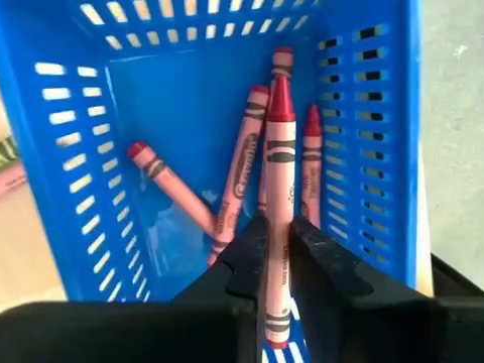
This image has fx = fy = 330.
the red crayon near 277,171 distance from fingertips	1.0 inches
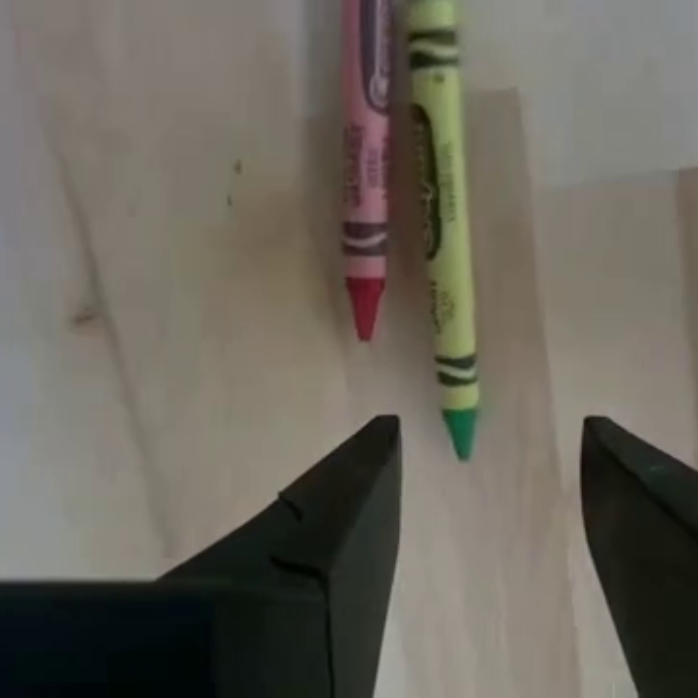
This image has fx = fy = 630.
the red crayon near 365,175 distance from fingertips	2.2 inches
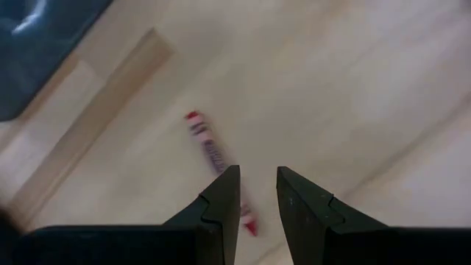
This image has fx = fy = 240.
the red crayon near 214,157 distance from fingertips	2.2 inches
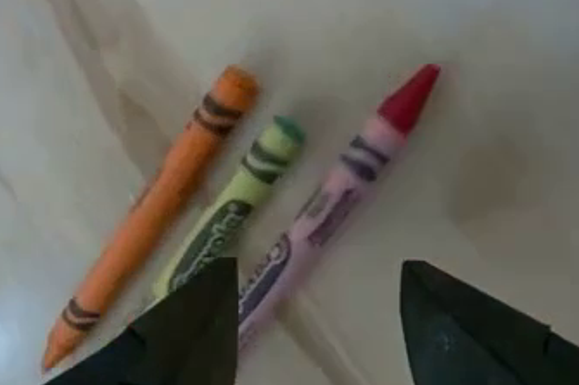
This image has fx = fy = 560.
the red crayon near 336,195 distance from fingertips	0.7 inches
